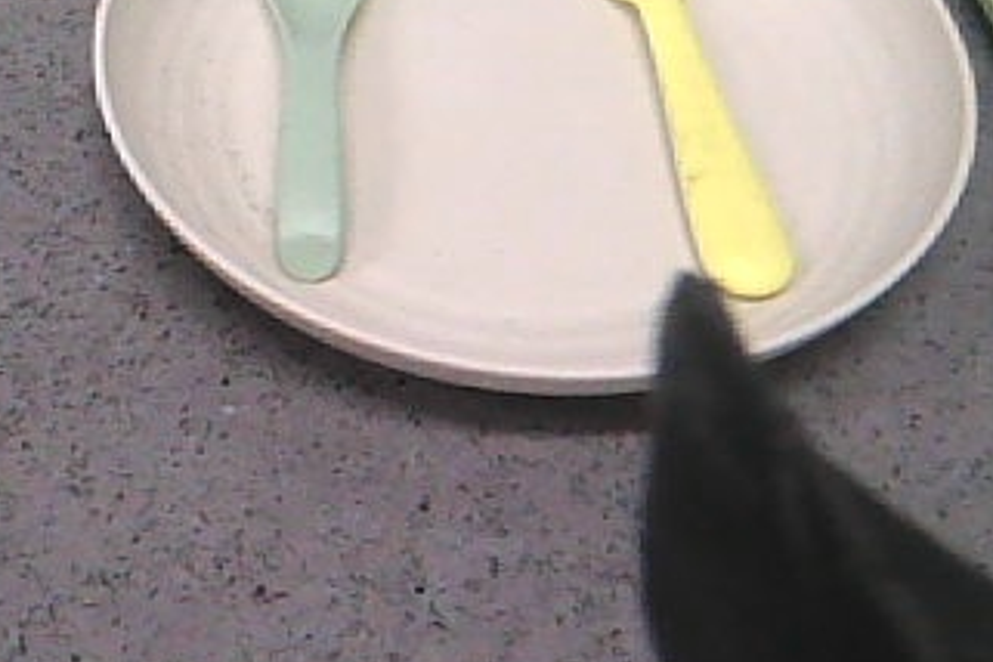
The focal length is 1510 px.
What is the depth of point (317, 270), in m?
0.368
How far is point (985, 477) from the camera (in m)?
0.337
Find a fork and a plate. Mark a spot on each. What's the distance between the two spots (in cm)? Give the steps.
Fork: pixel (734, 224), depth ≈ 37.3 cm
Plate: pixel (515, 224), depth ≈ 39.0 cm
Gap in the image plane ≈ 5.2 cm
Depth gap = 39.0 - 37.3 = 1.7 cm
Total distance = √(gap in the image plane² + depth gap²) = √(5.2² + 1.7²) = 5.5 cm
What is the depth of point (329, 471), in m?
0.337
